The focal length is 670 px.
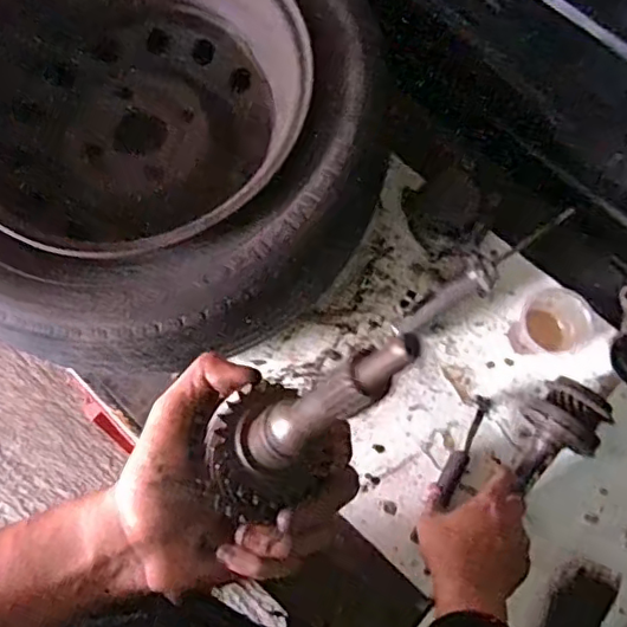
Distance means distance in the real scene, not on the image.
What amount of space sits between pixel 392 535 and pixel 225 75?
55.7cm

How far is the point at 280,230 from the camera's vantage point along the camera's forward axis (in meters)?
0.61

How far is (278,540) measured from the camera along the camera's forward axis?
0.31m

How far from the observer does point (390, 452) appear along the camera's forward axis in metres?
0.73

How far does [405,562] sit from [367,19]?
0.57 m

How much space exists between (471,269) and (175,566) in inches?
20.15

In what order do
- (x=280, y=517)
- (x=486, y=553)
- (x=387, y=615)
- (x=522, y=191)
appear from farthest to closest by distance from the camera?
1. (x=522, y=191)
2. (x=387, y=615)
3. (x=486, y=553)
4. (x=280, y=517)

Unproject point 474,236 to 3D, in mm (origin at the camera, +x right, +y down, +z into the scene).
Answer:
(180, -87, 783)

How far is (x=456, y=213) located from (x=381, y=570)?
39.9 centimetres

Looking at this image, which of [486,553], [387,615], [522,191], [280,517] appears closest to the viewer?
[280,517]

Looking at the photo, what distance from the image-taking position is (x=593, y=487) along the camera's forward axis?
0.74 m

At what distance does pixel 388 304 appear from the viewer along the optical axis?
2.563 ft

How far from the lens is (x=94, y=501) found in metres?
0.33

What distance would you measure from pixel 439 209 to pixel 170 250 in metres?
0.33

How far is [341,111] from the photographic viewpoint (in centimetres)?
63.3

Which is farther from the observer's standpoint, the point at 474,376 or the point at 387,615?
the point at 474,376

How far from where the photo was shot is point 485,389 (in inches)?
30.09

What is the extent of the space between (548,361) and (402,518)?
0.24 meters

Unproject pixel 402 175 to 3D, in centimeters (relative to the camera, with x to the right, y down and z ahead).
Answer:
(9.7, -15.4, 76.7)

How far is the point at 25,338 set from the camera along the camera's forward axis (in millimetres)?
602

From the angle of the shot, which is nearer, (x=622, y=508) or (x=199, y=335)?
(x=199, y=335)

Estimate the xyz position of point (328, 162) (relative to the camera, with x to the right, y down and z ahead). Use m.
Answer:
(0.012, -0.141, 0.633)
